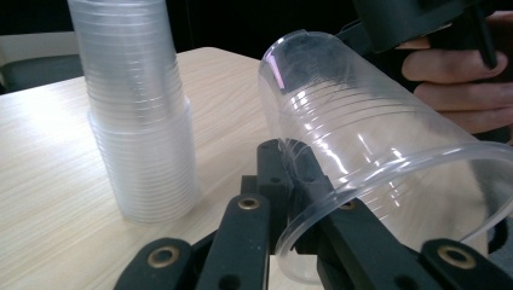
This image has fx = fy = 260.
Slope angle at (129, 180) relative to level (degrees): 89
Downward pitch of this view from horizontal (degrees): 35
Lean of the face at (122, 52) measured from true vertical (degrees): 6
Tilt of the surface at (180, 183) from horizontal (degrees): 90
